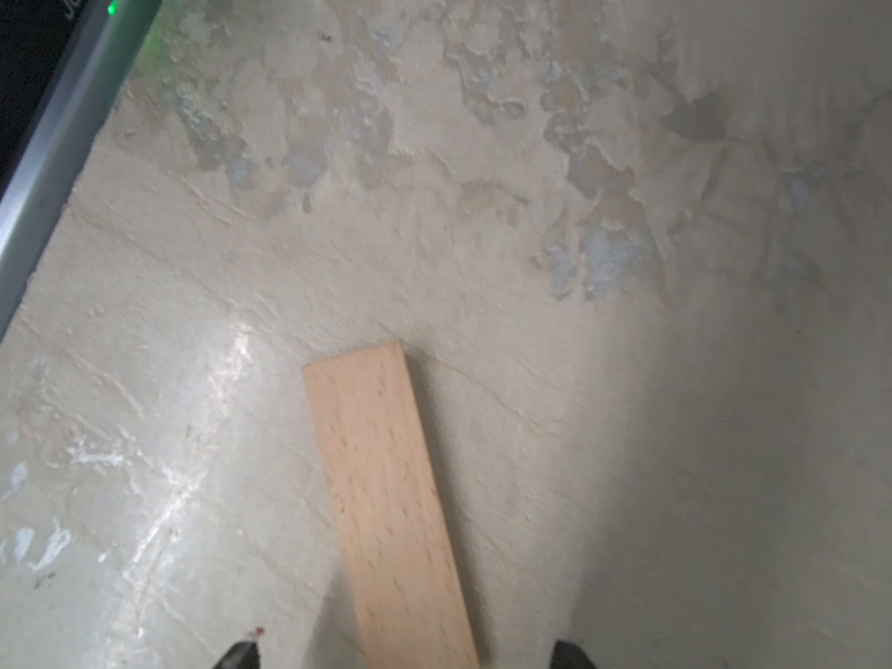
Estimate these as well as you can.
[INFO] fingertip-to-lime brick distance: Not in frame.
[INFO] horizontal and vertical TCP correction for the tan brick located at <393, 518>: Left: 0.1 cm, up: 1.3 cm.
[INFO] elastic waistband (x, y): No elastic waistband in this image.
